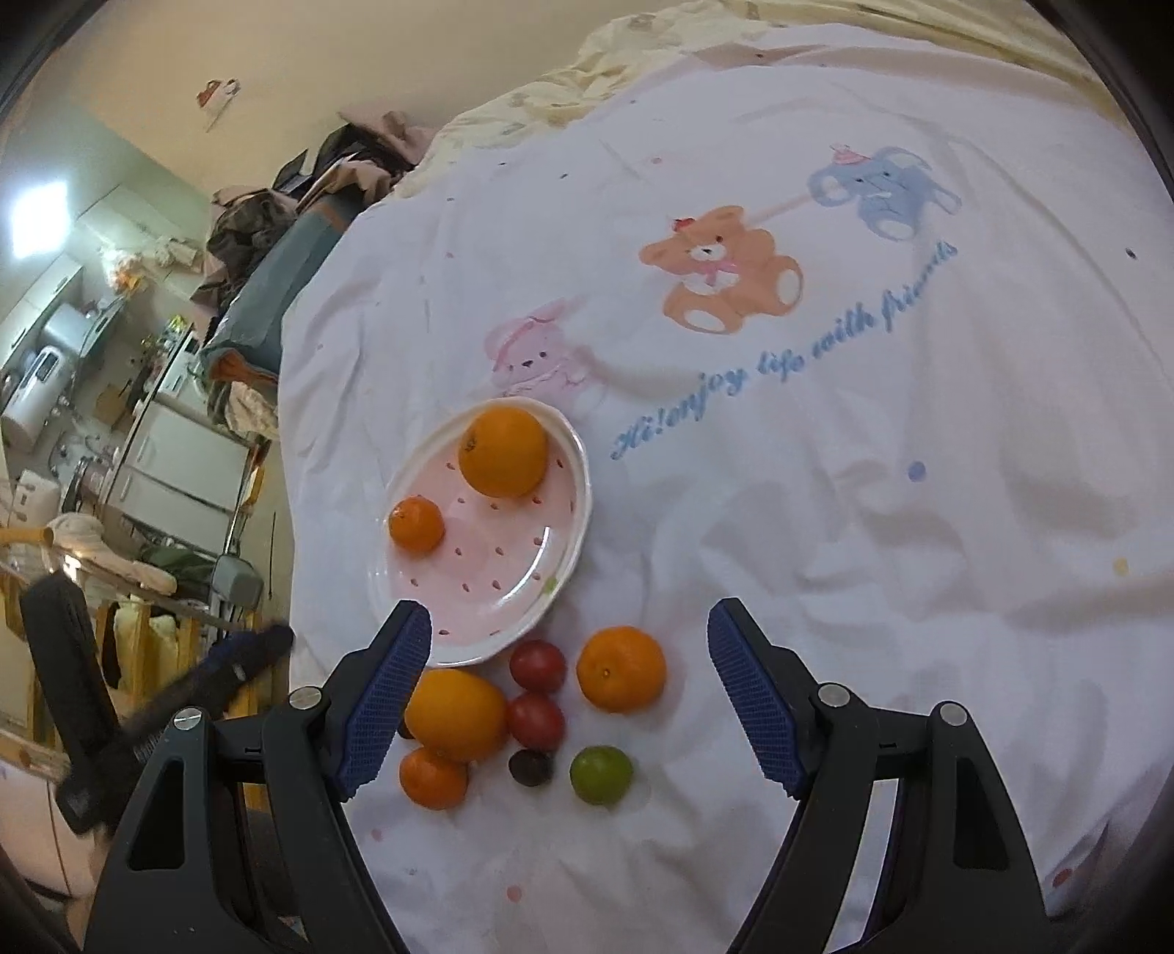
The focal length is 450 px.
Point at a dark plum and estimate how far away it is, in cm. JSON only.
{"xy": [530, 767], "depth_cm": 21.4}
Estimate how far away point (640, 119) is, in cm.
44.3
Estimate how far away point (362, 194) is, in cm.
74.2
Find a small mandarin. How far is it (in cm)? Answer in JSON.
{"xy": [417, 524], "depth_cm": 32.0}
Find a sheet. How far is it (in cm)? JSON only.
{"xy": [844, 440], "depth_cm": 20.3}
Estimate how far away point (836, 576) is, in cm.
18.6
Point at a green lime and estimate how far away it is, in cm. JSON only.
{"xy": [602, 774], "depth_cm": 18.7}
